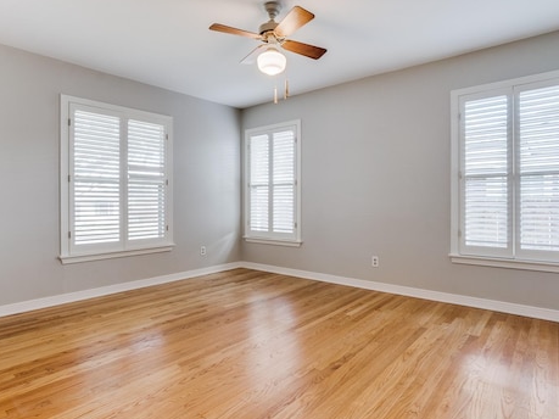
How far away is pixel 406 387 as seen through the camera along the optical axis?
2.15m

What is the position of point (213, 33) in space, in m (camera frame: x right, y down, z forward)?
(-0.62, -1.67, 3.23)

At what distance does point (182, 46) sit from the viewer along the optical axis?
3.52 m

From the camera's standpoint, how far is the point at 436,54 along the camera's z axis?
3.71 m

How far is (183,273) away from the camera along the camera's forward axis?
17.0 ft

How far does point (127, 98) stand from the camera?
4.49 meters

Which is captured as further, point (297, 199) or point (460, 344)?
point (297, 199)

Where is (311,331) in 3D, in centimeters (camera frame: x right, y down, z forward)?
(28, 107, 306)

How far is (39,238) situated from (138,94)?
213cm

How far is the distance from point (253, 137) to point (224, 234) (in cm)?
171

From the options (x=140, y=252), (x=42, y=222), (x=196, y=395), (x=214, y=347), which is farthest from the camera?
(x=140, y=252)

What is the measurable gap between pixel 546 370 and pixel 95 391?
9.54 feet

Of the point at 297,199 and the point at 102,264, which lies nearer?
the point at 102,264

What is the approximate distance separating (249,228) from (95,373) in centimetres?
371

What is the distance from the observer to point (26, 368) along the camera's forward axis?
8.06 feet

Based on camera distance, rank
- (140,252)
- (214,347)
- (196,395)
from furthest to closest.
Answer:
(140,252) > (214,347) > (196,395)

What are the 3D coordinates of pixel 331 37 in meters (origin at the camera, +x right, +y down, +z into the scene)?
(0.51, -1.69, 3.32)

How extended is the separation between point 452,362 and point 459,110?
104 inches

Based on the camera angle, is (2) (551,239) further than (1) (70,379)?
Yes

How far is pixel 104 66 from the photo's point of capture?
4.06 m

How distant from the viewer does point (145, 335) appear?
3032 mm

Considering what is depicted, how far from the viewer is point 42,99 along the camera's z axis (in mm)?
3790

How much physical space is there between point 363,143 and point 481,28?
1.80 metres
